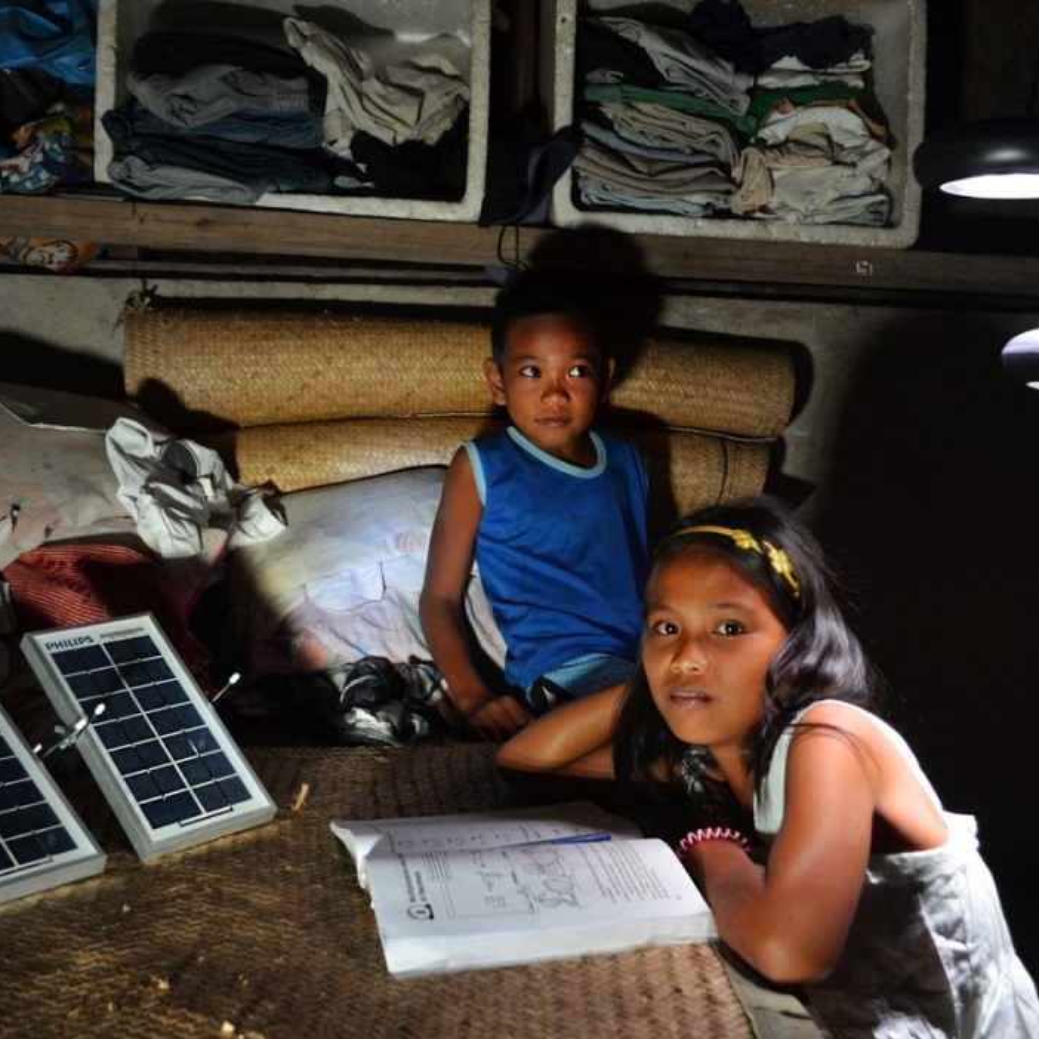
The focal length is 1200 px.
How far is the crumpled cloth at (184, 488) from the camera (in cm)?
234.0
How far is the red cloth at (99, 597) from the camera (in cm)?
217.4
